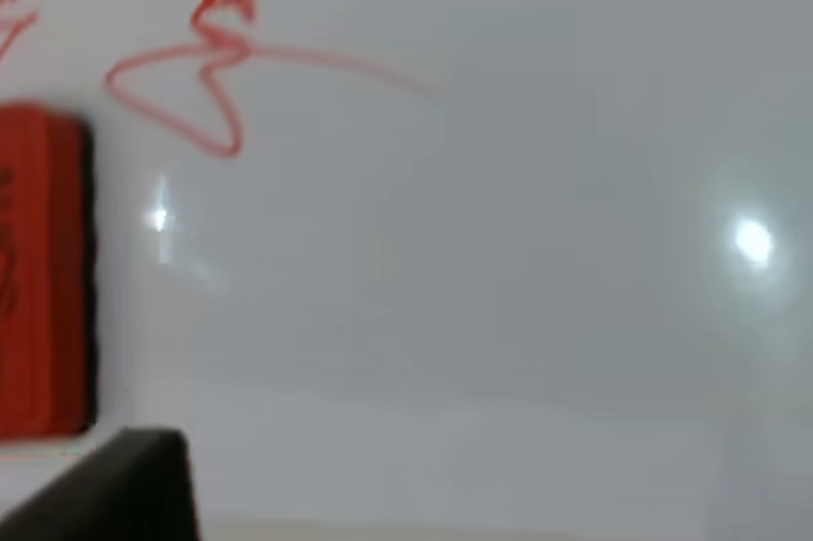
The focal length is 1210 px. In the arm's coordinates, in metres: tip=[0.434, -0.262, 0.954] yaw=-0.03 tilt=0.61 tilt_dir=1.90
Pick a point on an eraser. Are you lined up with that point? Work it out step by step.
Eraser: pixel (12, 162)
Going straight down, the gripper lands at: (750, 411)
Offset right in the picture ~ -0.220 m
Offset up in the picture ~ 0.075 m
Picture right, in the arm's axes = (cos(yaw), sin(yaw)) = (cos(-0.03), sin(-0.03)) = (1.000, -0.030)
Picture up, in the arm's axes = (-sin(yaw), cos(yaw)) = (0.030, 1.000)
Move = offset right * picture right + offset up * picture up = -0.220 * (1.000, -0.030) + 0.075 * (0.030, 1.000) = (-0.218, 0.082) m
Goal = tip + move = (0.434, -0.262) + (-0.218, 0.082) = (0.216, -0.180) m
Distance to move = sqrt((-0.218)**2 + 0.082**2) = 0.233 m
Lined up (within 0.02 m)? 0.233 >= 0.02, so no
